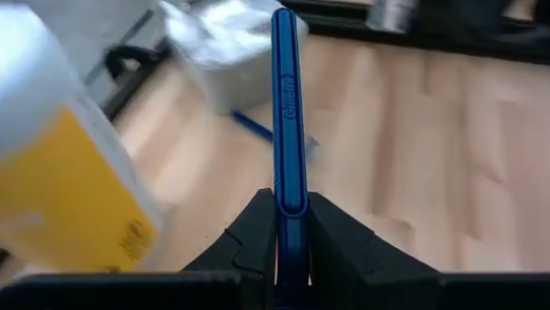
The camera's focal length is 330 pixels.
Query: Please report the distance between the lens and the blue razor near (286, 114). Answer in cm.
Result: Maybe 11.4 centimeters.
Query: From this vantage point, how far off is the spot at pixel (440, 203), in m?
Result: Close to 0.330 meters.
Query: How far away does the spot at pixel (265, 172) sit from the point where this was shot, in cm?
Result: It's 35.8 centimeters away.
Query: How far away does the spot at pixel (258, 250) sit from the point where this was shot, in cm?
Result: 6.7 centimeters, roughly.
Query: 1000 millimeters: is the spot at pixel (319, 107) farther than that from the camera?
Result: No.
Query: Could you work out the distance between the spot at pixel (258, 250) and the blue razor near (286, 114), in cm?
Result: Just about 5.9 centimeters.
